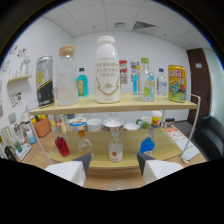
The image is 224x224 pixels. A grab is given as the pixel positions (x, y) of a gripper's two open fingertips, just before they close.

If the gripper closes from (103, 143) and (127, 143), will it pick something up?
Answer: Yes

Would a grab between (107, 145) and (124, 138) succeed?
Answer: Yes

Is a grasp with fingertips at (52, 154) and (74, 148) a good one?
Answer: No

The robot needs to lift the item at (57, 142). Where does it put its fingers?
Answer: [[51, 148], [71, 142]]

